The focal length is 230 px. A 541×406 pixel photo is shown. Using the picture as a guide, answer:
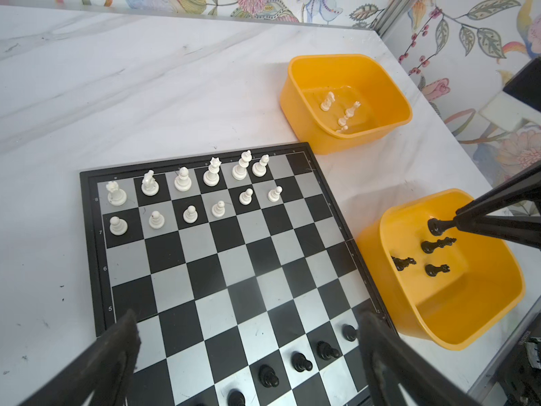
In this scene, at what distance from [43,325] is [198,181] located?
0.20 meters

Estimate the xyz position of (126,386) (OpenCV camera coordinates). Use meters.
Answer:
(-0.054, 0.064, 0.082)

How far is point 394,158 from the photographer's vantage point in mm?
491

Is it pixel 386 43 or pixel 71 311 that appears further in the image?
pixel 386 43

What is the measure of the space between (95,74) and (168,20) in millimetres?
183

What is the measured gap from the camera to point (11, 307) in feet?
0.61

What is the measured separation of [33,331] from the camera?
18.8 centimetres

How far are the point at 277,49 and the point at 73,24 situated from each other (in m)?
0.37

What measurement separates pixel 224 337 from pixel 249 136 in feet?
0.88

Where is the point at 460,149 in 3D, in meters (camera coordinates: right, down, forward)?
(0.463, -0.125, 0.606)

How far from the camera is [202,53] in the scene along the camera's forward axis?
0.40 m

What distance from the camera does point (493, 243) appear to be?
0.40 metres

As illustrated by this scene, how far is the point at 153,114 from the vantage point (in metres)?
0.32

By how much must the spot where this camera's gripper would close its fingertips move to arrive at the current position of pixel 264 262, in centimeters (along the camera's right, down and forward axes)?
(0.1, 1.8, 18.1)

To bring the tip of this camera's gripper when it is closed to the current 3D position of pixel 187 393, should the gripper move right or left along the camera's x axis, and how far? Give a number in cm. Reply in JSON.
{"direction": "left", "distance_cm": 6.5}

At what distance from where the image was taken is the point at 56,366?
187 millimetres

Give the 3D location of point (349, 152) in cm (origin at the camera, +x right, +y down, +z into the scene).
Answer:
(14.6, -9.0, 44.6)

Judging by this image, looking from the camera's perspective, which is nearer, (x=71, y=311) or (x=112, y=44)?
(x=71, y=311)

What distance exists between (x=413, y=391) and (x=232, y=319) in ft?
0.65

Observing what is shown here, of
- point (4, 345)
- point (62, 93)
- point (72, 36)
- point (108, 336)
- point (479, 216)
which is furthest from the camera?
point (72, 36)

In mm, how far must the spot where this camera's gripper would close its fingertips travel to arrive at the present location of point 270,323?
175

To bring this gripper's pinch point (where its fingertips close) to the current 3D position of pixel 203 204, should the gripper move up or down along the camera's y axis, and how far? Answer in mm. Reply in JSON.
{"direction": "up", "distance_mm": 47}

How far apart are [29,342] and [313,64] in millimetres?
511

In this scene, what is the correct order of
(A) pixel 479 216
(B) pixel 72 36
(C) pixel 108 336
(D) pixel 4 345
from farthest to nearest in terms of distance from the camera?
(B) pixel 72 36
(A) pixel 479 216
(D) pixel 4 345
(C) pixel 108 336

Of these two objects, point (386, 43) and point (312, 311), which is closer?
point (312, 311)

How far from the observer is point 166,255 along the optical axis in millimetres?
236

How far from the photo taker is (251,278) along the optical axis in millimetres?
263
